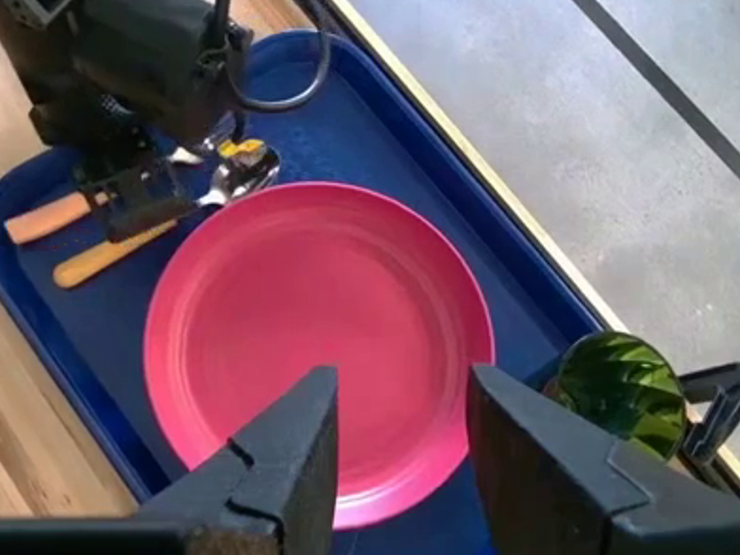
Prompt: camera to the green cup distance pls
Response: 0.435 meters

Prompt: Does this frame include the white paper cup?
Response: nope

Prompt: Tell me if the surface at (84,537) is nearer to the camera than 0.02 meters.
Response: nope

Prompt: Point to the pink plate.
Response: (301,352)

